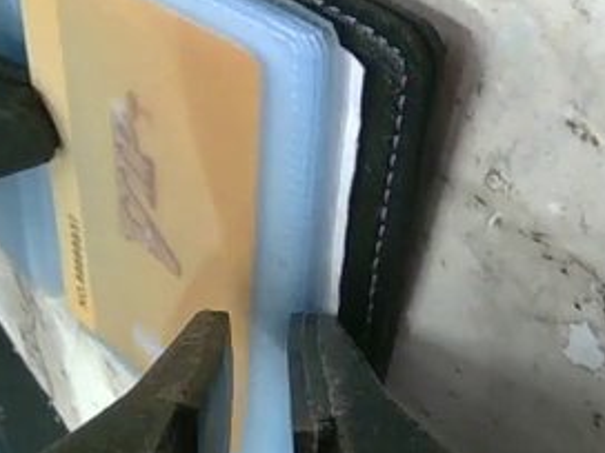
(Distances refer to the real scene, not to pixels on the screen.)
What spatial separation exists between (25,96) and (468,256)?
0.087m

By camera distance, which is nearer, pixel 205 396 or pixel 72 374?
pixel 205 396

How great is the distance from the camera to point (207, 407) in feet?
0.356

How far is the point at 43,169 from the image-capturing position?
192 mm

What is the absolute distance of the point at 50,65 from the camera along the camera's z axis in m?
0.167

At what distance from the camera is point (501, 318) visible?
127mm

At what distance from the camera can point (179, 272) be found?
6.48 inches

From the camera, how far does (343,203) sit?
13.3 centimetres

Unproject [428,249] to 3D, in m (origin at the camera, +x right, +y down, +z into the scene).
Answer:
(0.017, 0.003, 0.133)

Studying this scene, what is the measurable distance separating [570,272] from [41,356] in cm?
18.0

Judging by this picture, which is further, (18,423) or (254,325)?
(18,423)

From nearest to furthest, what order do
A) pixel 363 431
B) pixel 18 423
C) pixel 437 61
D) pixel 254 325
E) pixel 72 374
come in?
pixel 363 431 < pixel 437 61 < pixel 254 325 < pixel 72 374 < pixel 18 423

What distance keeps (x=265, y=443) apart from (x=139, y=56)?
68 mm

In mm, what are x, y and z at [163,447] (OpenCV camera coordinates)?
(-13, 21, 91)

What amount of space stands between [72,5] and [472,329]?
8.2cm

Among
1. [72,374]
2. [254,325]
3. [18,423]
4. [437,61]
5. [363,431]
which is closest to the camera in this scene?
[363,431]

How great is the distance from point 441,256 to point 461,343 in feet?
0.041

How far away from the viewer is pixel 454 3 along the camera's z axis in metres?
0.117

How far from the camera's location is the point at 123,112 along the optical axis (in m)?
0.158

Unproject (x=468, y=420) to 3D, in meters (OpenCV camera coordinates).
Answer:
(0.024, 0.028, 0.137)

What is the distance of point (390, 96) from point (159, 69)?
0.043 metres

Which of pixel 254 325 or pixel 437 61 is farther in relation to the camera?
pixel 254 325

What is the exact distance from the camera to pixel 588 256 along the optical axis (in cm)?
11.3
